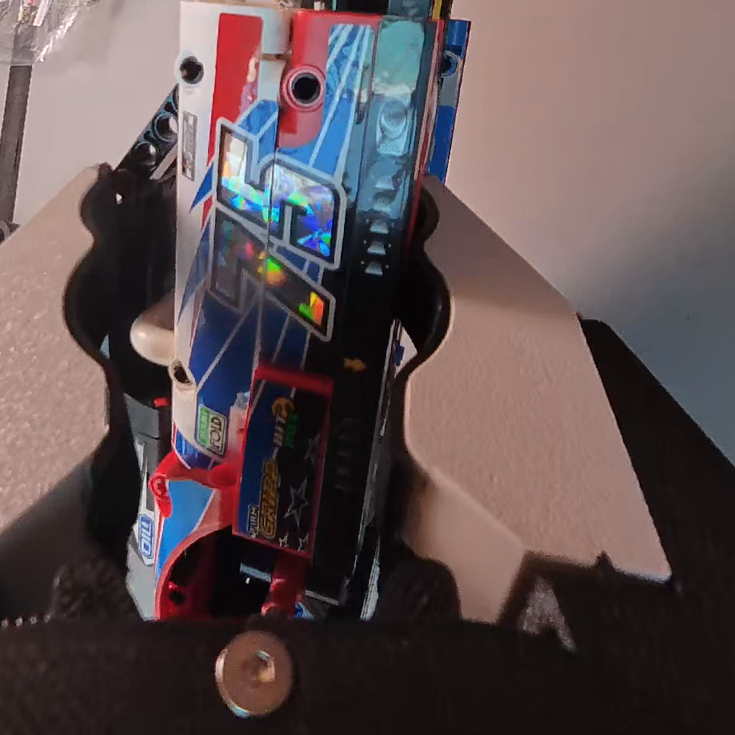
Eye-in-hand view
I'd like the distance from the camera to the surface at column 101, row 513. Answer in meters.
The surface at column 101, row 513 sits about 0.073 m away.

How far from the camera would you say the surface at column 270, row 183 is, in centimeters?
I'd say 10.3 cm.

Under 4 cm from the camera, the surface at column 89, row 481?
No.

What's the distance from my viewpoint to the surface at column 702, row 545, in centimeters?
Somewhere near 7.5 cm.

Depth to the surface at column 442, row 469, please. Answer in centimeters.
Depth: 7.6 cm.

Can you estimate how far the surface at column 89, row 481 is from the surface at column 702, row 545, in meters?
Around 0.062 m.

